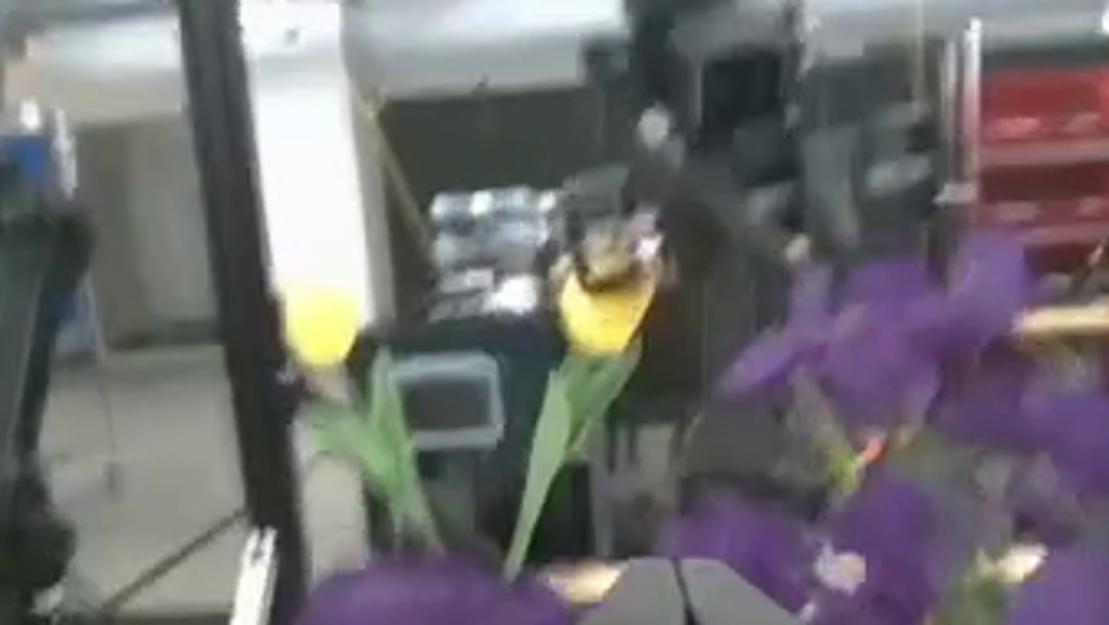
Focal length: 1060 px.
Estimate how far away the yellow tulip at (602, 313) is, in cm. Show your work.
True size ≈ 4.4 cm
Edge pixels: (562, 319), (647, 308)
Size in pixels = √((647 − 562)² + (319 − 308)²) = 86 px
Depth = focal length × true size ÷ size in pixels = 1060 × 4.4 ÷ 86 = 54.2 cm
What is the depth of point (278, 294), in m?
0.810
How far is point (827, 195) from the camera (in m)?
0.477
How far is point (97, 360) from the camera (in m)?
5.628
